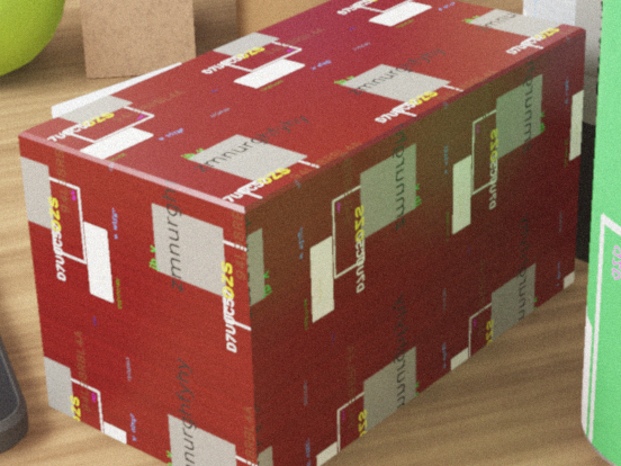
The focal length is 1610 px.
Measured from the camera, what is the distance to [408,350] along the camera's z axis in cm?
37.0

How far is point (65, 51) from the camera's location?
597 millimetres

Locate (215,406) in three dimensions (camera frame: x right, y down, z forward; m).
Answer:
(-0.020, 0.036, 0.337)

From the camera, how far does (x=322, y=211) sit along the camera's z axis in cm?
32.8

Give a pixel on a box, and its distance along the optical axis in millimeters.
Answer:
(303, 227), 325 millimeters

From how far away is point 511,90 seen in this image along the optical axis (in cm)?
37.4

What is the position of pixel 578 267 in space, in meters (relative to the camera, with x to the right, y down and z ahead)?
(0.072, 0.009, 0.434)

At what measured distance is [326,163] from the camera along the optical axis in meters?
0.326

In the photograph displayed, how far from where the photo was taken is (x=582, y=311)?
1.355 ft

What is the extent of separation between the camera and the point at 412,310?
366mm

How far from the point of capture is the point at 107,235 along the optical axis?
0.339m
